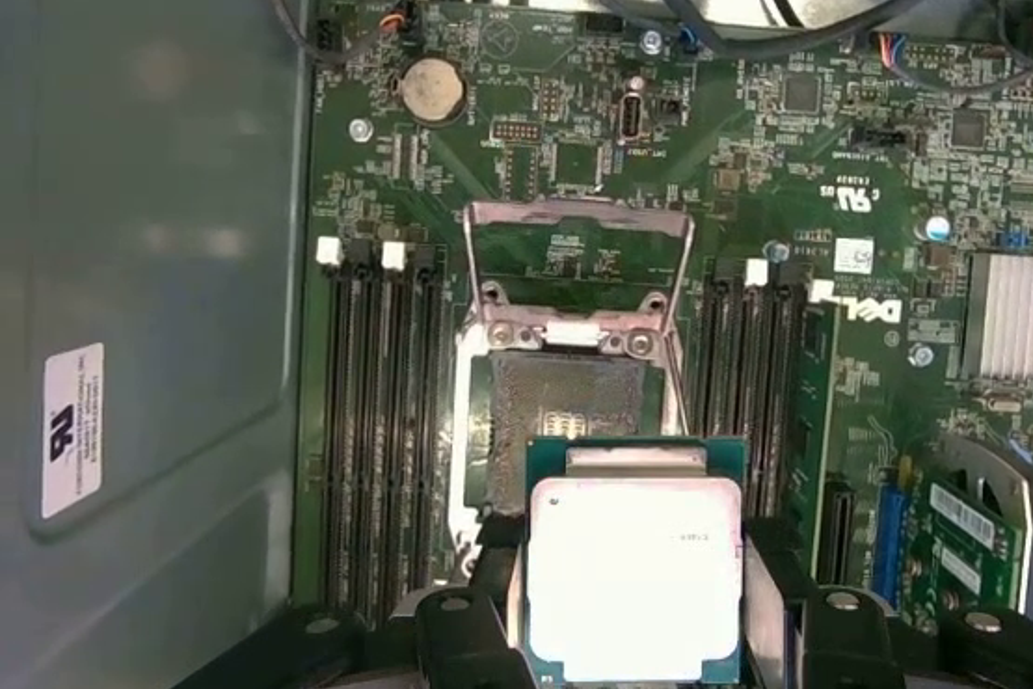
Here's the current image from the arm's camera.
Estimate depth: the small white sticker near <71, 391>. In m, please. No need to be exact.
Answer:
About 0.14m
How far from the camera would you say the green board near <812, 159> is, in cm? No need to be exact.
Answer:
About 25cm
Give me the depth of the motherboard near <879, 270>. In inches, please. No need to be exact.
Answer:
About 10in
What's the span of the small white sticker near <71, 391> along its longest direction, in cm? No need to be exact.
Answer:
About 3cm
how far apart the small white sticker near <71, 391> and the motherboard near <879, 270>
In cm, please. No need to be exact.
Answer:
About 23cm
